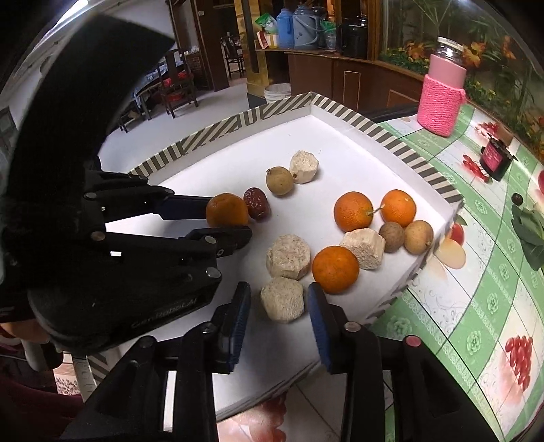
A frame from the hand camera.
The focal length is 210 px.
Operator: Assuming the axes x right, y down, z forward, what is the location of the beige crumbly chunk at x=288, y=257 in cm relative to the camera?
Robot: 0.7, 1.5, 13.3
